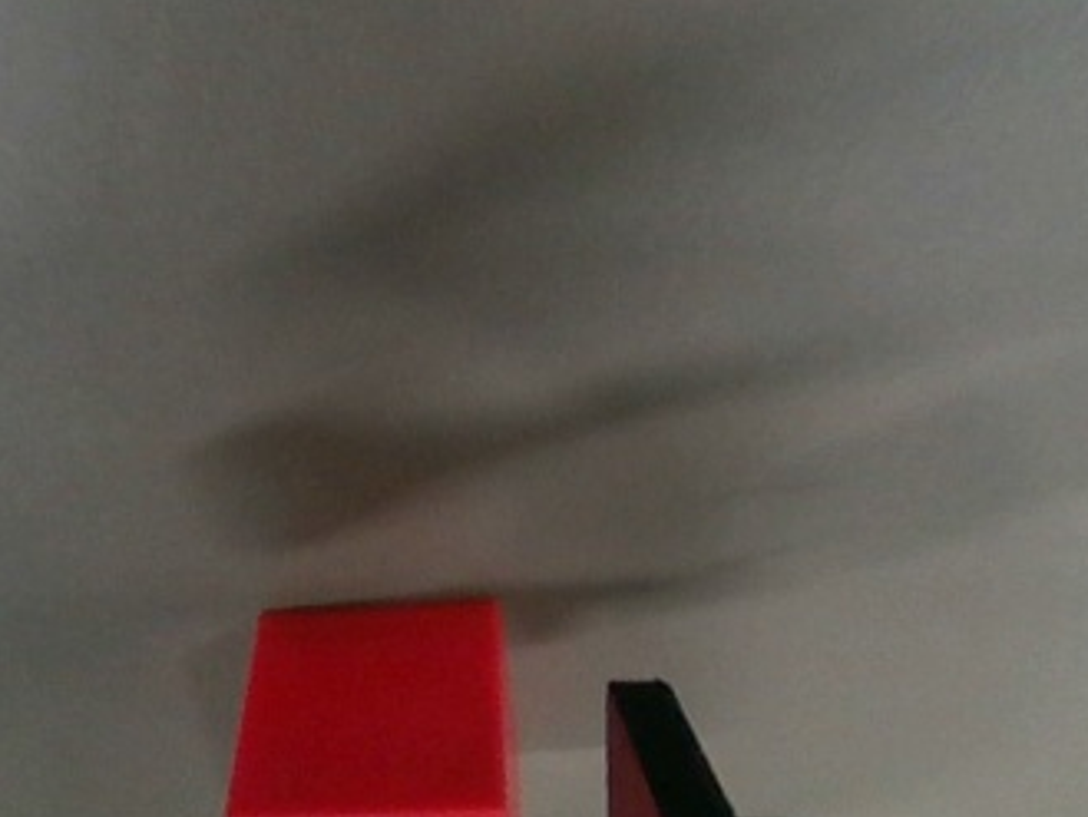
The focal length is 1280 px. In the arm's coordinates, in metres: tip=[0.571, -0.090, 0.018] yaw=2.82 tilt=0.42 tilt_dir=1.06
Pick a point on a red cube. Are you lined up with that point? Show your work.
Red cube: at (375, 778)
Where the gripper would land: (310, 573)
Offset right in the image: about 0.011 m
Offset up in the image: about -0.008 m
Image right, in the arm's axes = (cos(yaw), sin(yaw)) = (cos(2.82), sin(2.82)) = (-0.949, 0.316)
Image up, in the arm's axes = (-sin(yaw), cos(yaw)) = (-0.316, -0.949)
Move = offset right * image right + offset up * image up = 0.011 * (-0.949, 0.316) + (-0.008) * (-0.316, -0.949) = (-0.008, 0.011) m
Goal = tip + move = (0.571, -0.090) + (-0.008, 0.011) = (0.563, -0.079) m
Length of the move = sqrt((-0.008)^2 + 0.011^2) = 0.014 m
Lined up (within 0.02 m)? 0.014 < 0.02, so yes
